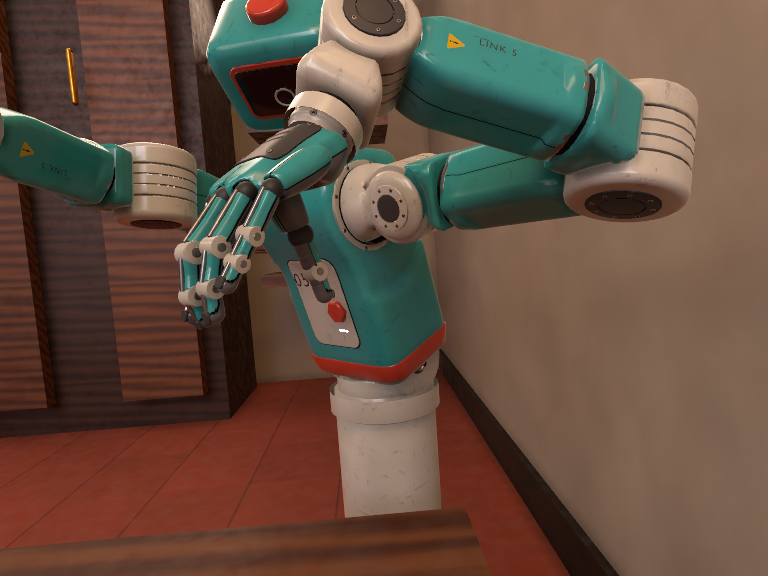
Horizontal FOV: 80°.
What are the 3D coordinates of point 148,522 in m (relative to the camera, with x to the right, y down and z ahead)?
(-0.680, 0.677, 1.331)

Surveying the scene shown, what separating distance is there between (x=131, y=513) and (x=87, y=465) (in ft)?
1.701

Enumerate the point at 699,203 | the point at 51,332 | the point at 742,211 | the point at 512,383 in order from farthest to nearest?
the point at 51,332 → the point at 512,383 → the point at 699,203 → the point at 742,211

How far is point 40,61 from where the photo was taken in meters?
2.001

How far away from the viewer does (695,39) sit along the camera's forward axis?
55.4 cm

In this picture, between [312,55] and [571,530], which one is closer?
[312,55]

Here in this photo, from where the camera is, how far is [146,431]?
6.796 ft

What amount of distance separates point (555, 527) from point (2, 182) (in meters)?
2.412

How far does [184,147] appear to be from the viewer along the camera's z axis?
6.736 feet

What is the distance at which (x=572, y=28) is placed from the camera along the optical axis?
0.857 meters

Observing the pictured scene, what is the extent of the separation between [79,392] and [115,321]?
0.418 m

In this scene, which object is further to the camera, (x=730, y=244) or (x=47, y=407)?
(x=47, y=407)

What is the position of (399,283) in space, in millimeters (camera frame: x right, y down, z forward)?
(20, -6, 590)

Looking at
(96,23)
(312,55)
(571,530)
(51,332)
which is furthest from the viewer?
(51,332)

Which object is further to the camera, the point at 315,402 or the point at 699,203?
the point at 315,402

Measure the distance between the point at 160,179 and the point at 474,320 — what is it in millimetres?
1516

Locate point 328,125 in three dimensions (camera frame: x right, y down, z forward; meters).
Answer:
(-0.029, -0.085, 0.242)

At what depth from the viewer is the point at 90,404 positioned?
212.5cm

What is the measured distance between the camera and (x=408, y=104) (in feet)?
0.956

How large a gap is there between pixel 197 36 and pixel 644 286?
2180 millimetres

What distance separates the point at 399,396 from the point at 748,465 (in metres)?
0.409

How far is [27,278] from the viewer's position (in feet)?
6.503

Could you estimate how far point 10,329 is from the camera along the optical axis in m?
1.996
